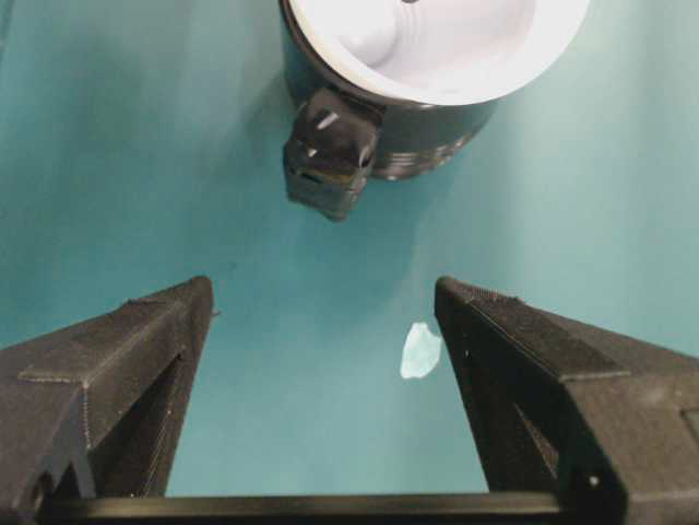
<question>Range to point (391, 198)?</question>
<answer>about 24.4cm</answer>
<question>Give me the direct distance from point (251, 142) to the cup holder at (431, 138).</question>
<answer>about 7.4cm</answer>
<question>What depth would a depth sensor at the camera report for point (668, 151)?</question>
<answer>about 25.1cm</answer>
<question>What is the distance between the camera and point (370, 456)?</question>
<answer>about 22.4cm</answer>
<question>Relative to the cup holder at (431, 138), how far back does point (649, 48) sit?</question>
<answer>about 5.8cm</answer>
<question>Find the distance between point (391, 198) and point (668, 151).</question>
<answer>about 10.3cm</answer>
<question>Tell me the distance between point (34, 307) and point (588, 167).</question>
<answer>about 19.8cm</answer>
